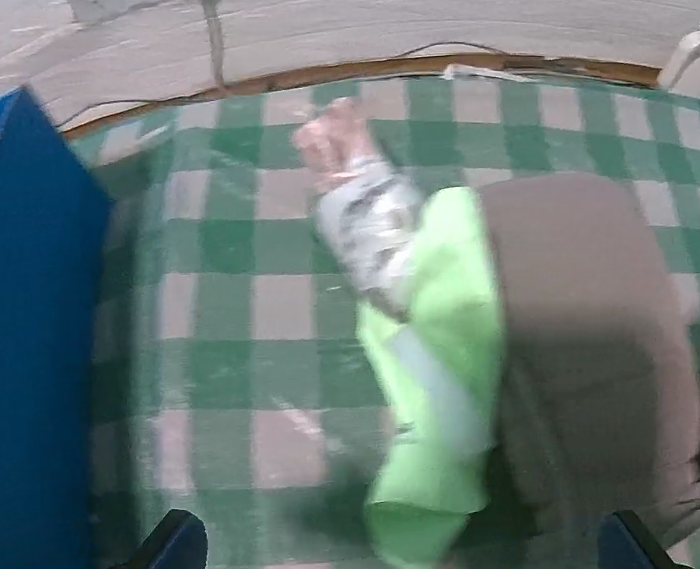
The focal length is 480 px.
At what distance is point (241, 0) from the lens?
69.4 cm

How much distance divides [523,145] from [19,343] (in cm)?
29.7

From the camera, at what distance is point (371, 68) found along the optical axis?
0.85 meters

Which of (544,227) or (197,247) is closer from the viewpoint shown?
(544,227)

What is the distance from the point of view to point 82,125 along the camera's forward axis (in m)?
0.85

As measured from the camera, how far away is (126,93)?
2.672 ft

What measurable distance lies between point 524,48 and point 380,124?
736 mm

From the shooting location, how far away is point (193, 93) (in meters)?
0.85

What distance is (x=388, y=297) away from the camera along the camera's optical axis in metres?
0.21

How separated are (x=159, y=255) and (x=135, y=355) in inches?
2.10

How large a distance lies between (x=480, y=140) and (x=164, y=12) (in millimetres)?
682

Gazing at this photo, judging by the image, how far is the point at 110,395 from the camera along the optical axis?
0.22 metres

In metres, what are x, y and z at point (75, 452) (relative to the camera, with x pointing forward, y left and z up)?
(0.200, 0.140, -0.076)

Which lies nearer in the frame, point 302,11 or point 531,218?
point 531,218

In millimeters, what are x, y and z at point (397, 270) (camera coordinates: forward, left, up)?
(201, -20, 6)

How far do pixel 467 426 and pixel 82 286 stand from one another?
0.22 meters

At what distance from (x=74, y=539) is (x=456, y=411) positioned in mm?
194

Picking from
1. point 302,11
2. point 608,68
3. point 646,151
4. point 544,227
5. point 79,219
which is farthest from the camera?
point 608,68

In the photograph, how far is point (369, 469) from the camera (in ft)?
0.65

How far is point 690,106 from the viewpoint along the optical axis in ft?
0.97

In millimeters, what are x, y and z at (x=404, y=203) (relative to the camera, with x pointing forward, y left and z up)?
(204, -23, 35)

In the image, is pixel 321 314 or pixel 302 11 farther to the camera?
pixel 302 11

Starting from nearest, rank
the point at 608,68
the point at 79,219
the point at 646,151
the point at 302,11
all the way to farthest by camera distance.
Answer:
the point at 79,219 < the point at 646,151 < the point at 302,11 < the point at 608,68
